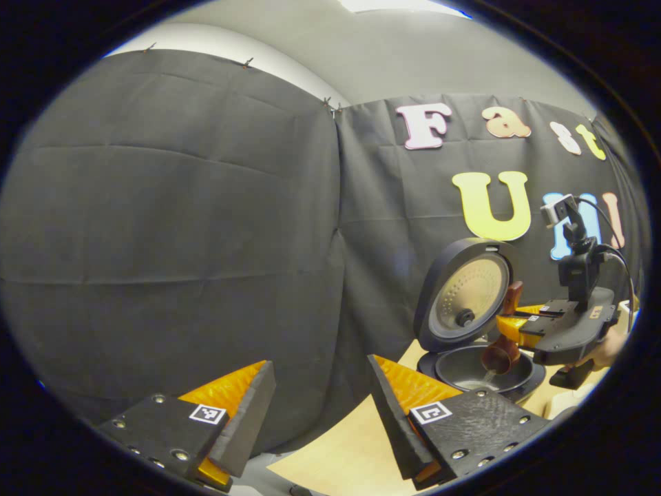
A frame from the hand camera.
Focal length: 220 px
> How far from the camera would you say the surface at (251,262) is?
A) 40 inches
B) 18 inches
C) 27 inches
C)
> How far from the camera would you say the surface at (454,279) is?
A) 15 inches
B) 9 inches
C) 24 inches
A)
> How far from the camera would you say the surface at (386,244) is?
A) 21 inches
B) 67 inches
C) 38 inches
C)
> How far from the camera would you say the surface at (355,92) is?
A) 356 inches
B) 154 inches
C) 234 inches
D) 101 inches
D)
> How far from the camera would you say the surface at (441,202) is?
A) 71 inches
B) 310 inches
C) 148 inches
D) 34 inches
D)
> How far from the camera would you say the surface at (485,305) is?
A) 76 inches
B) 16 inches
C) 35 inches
B)
